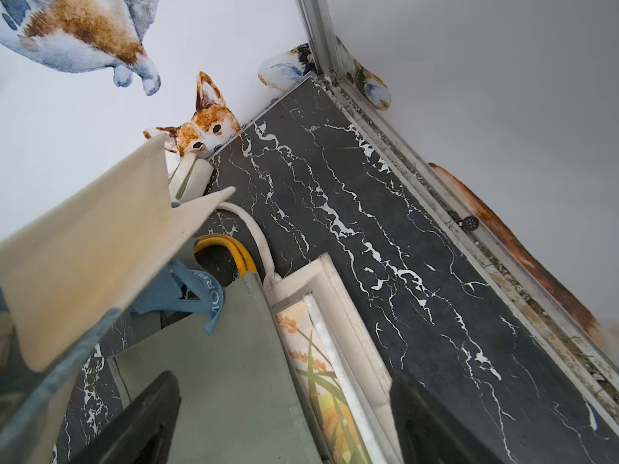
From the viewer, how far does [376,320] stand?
0.317 m

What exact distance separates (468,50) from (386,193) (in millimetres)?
160

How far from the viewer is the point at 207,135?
0.472 m

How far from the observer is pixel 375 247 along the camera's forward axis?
1.118ft

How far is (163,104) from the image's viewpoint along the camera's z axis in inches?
15.44

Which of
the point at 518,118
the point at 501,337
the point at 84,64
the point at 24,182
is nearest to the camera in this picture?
the point at 518,118

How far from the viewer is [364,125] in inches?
16.00

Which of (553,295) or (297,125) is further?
(297,125)

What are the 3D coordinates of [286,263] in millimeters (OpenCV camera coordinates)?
(-35, 43, 372)

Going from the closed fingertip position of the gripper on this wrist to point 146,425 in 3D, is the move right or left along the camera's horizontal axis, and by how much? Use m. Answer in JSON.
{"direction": "left", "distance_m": 0.038}

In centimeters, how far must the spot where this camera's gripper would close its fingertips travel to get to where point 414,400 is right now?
4.2

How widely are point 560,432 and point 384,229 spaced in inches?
9.02

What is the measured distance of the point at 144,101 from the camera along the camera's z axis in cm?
37.4

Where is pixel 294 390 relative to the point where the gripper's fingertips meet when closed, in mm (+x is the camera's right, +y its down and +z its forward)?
(-9, 109, 185)

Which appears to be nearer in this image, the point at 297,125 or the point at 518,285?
the point at 518,285

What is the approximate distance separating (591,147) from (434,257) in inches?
6.10

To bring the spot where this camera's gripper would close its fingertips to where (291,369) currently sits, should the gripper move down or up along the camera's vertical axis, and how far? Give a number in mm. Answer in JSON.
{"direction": "down", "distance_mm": 90}

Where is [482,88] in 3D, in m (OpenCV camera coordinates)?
(0.148, -0.116, 0.240)

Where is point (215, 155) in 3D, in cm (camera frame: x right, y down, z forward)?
(-17.7, -13.4, 47.3)

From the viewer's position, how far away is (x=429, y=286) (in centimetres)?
31.0

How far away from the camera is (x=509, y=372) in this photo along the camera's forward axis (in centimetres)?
26.9

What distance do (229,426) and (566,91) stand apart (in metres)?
0.403

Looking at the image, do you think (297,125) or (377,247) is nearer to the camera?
(377,247)

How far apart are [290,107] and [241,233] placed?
22.3cm

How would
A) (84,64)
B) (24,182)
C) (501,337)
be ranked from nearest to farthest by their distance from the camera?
(501,337)
(84,64)
(24,182)

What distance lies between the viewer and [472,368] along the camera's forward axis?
0.277m

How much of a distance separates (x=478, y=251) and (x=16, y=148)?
617mm
